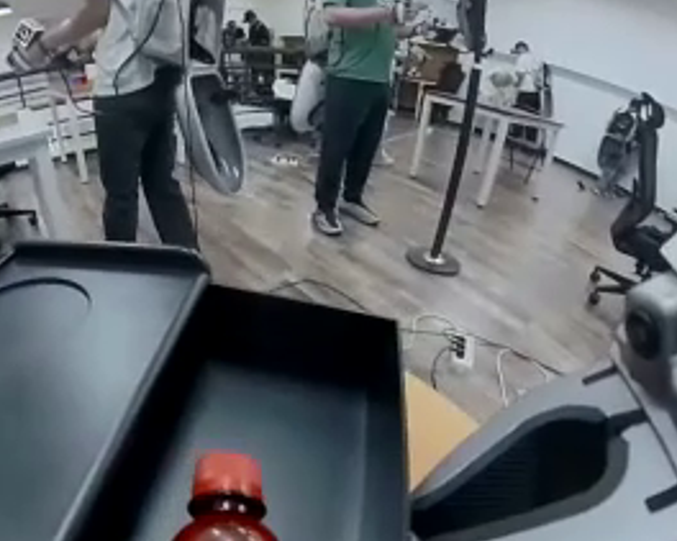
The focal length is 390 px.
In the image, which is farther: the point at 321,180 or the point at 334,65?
the point at 321,180

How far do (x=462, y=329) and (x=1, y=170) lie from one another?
2.70m

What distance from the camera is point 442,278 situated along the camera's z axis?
7.037ft

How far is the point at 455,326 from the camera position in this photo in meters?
1.78

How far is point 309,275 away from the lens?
194.1cm

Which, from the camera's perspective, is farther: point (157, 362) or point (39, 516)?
point (157, 362)

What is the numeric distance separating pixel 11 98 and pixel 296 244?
385.7cm

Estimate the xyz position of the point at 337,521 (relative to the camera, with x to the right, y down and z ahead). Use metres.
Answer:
(0.007, 0.116, 0.163)

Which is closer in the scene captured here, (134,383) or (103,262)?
(134,383)

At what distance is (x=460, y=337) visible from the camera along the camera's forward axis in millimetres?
1696

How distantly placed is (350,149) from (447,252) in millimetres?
802

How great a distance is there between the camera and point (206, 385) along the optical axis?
0.22 metres

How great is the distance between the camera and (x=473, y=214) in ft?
10.21

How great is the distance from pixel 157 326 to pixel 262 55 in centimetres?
523.9

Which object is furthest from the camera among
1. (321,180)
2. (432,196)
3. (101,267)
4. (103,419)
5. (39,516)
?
(432,196)

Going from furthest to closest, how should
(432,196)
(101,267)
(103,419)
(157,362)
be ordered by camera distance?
(432,196) → (101,267) → (157,362) → (103,419)

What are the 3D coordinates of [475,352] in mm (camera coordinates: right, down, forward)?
(573, 315, 1649)

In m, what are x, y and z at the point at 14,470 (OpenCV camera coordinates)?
(-0.103, 0.063, 0.084)

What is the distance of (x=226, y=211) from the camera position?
2.50 m

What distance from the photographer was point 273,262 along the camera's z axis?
2.00m

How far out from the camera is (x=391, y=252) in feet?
7.54

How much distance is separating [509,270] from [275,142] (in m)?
2.82

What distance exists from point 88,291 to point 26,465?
0.11m
